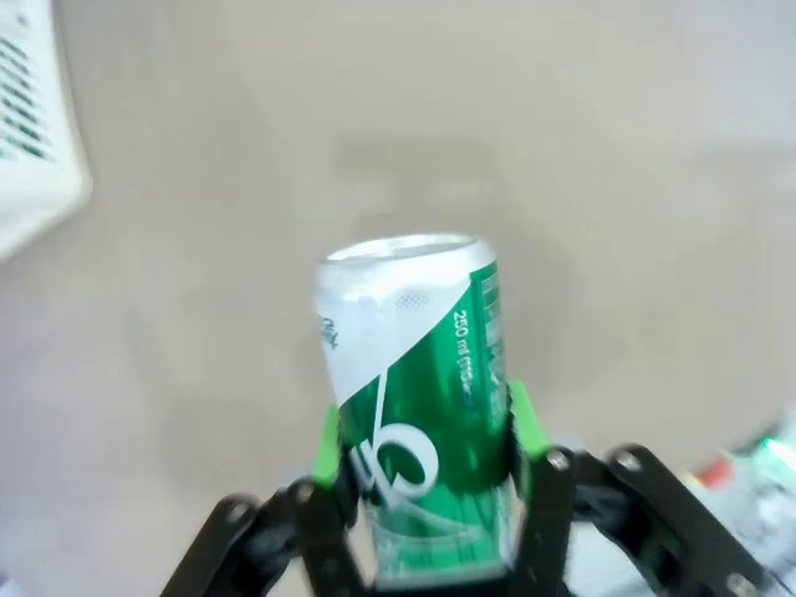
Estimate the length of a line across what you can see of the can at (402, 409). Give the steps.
Real span ≈ 4.7 cm
Endpoints: (340, 416), (506, 400)
Apparent span = √((506 - 340)² + (416 - 400)²) = 167 px
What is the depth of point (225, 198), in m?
0.228
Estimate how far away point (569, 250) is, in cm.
24.6
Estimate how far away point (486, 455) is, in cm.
11.8
